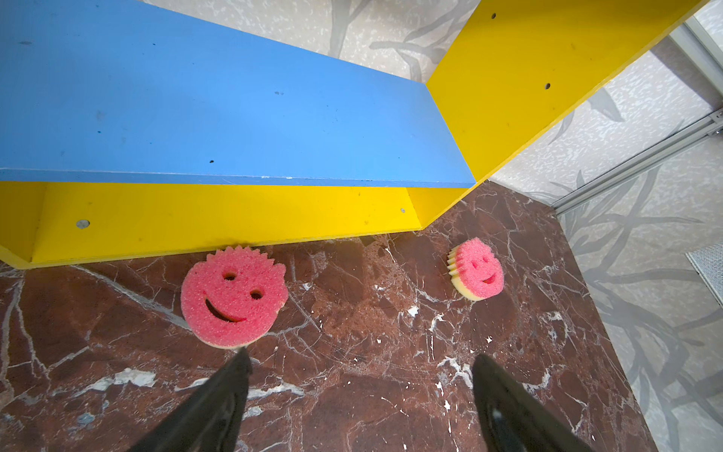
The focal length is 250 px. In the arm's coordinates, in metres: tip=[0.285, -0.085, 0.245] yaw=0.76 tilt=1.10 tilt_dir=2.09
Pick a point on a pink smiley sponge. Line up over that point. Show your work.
Pink smiley sponge: at (234, 298)
Spot straight below the gripper: (262, 392)
Offset right in the image ≈ -0.049 m
Offset up in the image ≈ 0.079 m
Image right, in the arm's axes = (cos(yaw), sin(yaw)) = (cos(0.76), sin(0.76)) = (0.725, 0.689)
Image up, in the arm's axes = (-sin(yaw), cos(yaw)) = (-0.689, 0.725)
Move = offset right · image right + offset up · image up = -0.049 · (0.725, 0.689) + 0.079 · (-0.689, 0.725) = (-0.090, 0.024) m
Target = tip + move = (0.285, -0.085) + (-0.090, 0.024) = (0.195, -0.061) m
Distance to move = √((-0.090)² + 0.024²) = 0.093 m
Lined up to begin with (within 0.02 m)? 0.093 ≥ 0.02, so no
